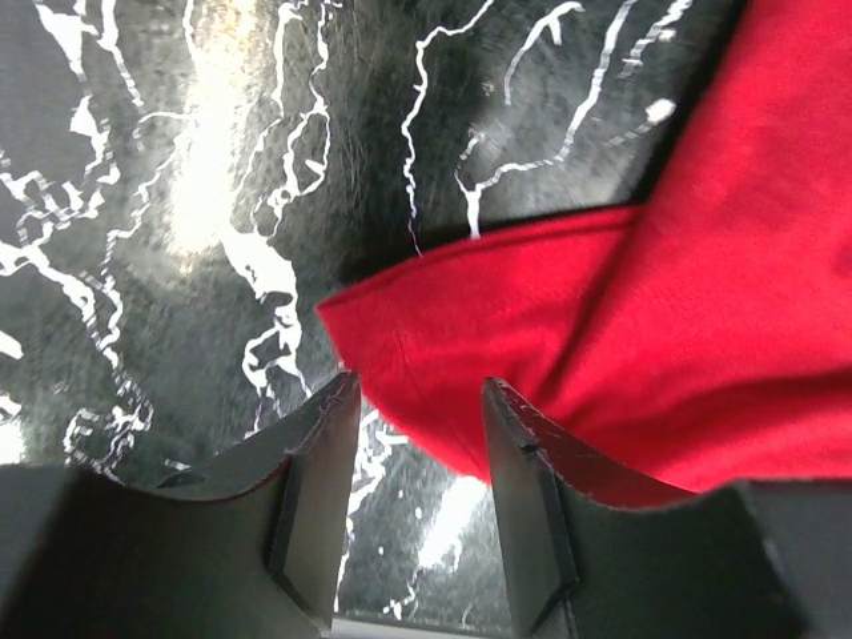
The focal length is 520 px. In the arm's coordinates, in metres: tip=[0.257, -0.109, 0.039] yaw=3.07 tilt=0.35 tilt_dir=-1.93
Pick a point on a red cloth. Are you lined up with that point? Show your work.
Red cloth: at (675, 326)
Where the gripper would land: (416, 356)
Gap right in the picture ~ 0.084 m
Gap up in the picture ~ 0.009 m
Picture right, in the arm's axes = (cos(yaw), sin(yaw)) = (cos(3.07), sin(3.07)) = (-0.997, 0.072)
Picture up, in the arm's axes = (-sin(yaw), cos(yaw)) = (-0.072, -0.997)
Move = gap right * picture right + gap up * picture up = 0.084 * (-0.997, 0.072) + 0.009 * (-0.072, -0.997) = (-0.084, -0.003) m
New position = tip + move = (0.257, -0.109) + (-0.084, -0.003) = (0.173, -0.112) m
Length of the move = sqrt((-0.084)**2 + (-0.003)**2) = 0.084 m
Lined up (within 0.02 m)? 0.084 >= 0.02, so no
